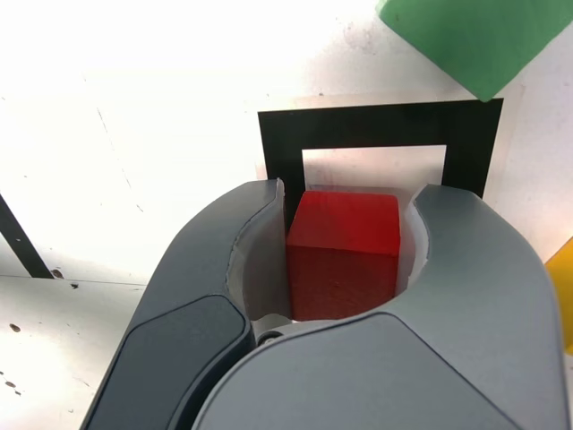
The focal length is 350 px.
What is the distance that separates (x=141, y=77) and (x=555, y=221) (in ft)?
0.641

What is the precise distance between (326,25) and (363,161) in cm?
5.7

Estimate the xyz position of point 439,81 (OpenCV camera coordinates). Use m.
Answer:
(0.059, -0.051, 0.133)

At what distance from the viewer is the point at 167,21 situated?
0.458ft

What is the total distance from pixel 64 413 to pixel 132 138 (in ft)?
1.199

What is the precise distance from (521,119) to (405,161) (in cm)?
4.5

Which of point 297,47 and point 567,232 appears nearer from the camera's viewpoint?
point 297,47

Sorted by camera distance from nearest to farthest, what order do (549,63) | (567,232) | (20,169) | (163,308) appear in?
(163,308) → (549,63) → (567,232) → (20,169)

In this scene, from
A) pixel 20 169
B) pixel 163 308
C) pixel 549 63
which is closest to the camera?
pixel 163 308

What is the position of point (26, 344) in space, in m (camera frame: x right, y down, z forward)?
(-0.230, 0.115, 0.309)

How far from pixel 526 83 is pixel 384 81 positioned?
5.1cm

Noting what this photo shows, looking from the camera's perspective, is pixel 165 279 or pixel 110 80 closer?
pixel 165 279

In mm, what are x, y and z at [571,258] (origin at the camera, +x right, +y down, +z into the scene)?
(131, 19, 157)

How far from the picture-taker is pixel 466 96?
134 millimetres

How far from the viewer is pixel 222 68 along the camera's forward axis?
0.146 meters

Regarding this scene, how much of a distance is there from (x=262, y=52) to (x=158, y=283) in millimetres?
102

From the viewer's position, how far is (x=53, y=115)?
0.174m

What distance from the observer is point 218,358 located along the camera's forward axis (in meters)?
0.063

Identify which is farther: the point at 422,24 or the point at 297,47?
the point at 297,47

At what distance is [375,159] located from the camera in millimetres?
155

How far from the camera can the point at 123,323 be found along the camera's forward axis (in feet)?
0.859

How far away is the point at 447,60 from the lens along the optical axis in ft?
0.310

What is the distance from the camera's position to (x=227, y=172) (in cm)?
17.2
